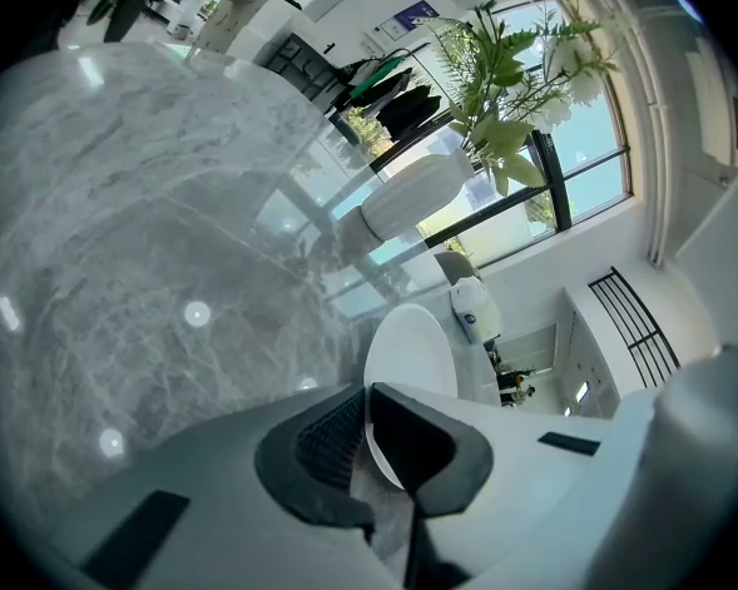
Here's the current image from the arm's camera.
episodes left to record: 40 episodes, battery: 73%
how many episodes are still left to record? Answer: there are 40 episodes left to record.
depth of the spot at (372, 226) Answer: Around 20.1cm.
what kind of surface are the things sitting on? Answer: they're on a glossy grey marbled tabletop.
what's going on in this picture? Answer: a gripper with dark fingertips is held over a shiny marbled table with a white plate and a vase of flowers on it, in a bright room with windows.
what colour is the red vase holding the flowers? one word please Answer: white
